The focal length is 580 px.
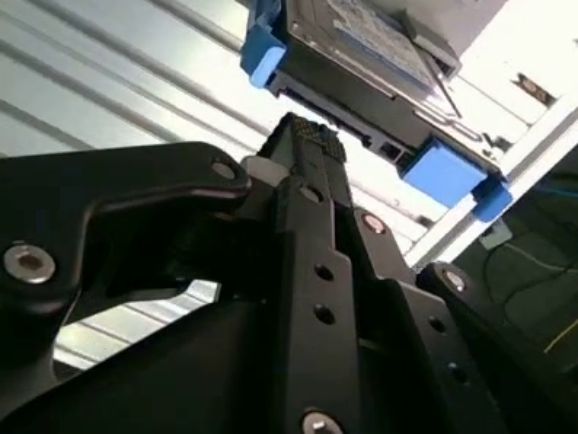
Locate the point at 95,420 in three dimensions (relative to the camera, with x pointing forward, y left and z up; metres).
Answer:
(0.062, 0.021, -0.022)

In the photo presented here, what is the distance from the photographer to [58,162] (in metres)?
0.09

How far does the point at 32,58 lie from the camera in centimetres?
35.3

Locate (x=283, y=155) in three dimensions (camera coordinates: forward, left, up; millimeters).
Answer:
(150, 2, 16)

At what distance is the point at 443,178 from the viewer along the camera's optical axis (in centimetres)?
22.3

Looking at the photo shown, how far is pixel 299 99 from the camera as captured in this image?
207mm

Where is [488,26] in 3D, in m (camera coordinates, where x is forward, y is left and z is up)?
(0.350, -0.121, 0.116)

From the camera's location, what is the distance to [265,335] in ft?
0.27

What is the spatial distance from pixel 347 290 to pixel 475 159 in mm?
147

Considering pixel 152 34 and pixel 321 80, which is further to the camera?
pixel 152 34

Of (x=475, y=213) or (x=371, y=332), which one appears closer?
(x=371, y=332)

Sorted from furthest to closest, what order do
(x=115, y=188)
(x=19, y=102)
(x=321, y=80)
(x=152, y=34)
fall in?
(x=19, y=102) > (x=152, y=34) > (x=321, y=80) > (x=115, y=188)

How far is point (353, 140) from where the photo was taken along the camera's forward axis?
395 millimetres

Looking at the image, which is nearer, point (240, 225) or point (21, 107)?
point (240, 225)

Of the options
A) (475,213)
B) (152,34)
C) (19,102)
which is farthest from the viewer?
(19,102)

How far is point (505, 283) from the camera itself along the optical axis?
157.7 cm

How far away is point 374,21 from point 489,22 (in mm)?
91

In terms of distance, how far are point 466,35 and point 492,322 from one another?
275 millimetres

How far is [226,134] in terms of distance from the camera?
39.0 centimetres

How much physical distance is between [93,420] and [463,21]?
332 mm

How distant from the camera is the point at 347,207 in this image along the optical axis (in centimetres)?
12.9

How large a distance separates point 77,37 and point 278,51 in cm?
21.1

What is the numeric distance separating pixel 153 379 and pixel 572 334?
185.7 centimetres
